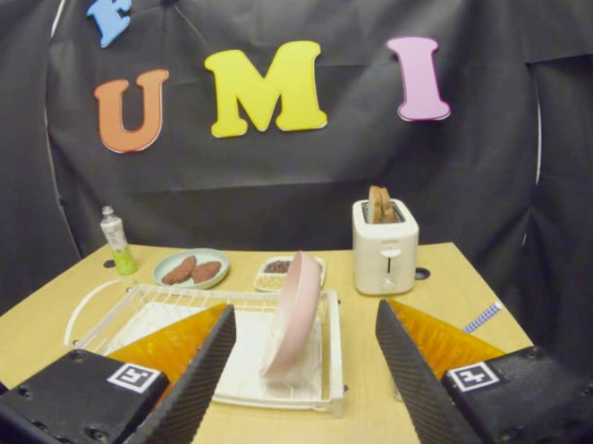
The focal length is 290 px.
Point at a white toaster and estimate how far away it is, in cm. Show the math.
Location: (383, 239)
Endpoints: (353, 248), (417, 246)
Span in pixels = √((417 − 353)² + (248 − 246)²) = 64 px
Real span ≈ 12.5 cm
Depth = focal length × real span ÷ span in pixels = 290 × 12.5 ÷ 64 = 56.6 cm
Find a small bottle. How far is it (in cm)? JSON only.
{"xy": [112, 223], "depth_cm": 60.7}
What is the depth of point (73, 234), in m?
0.901
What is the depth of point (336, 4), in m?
0.703
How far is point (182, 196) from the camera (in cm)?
87.6
